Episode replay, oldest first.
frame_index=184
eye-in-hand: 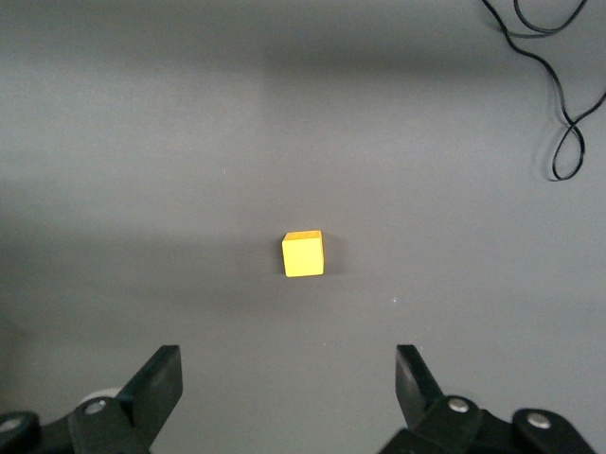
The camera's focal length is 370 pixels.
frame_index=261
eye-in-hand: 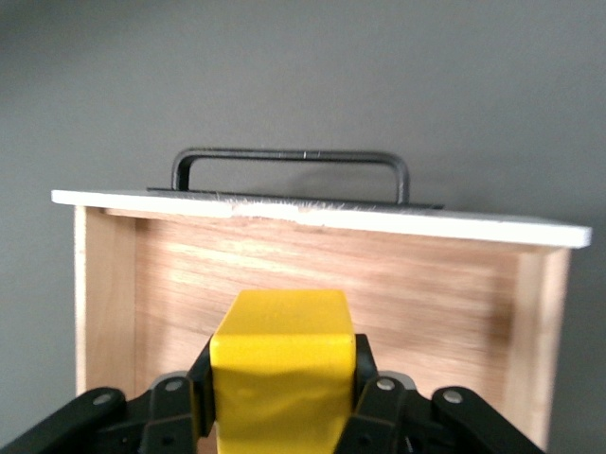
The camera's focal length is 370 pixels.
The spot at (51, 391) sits 534 millimeters from the camera.
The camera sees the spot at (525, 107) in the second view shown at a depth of 316 millimeters.
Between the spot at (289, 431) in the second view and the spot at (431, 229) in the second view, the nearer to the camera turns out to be the spot at (289, 431) in the second view.
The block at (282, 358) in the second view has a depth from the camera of 129 millimeters.
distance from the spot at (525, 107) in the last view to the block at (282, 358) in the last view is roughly 312 millimeters
